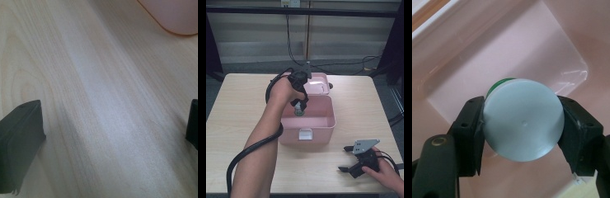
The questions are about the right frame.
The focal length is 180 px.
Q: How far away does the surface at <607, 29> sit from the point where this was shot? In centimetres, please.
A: 19.1
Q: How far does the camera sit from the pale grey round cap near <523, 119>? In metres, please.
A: 0.090
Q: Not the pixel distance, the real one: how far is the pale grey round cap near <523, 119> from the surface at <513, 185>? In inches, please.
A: 5.2
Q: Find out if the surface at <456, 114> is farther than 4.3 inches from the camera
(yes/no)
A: yes
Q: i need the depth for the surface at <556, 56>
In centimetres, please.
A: 25.5
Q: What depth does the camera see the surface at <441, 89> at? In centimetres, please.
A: 23.4
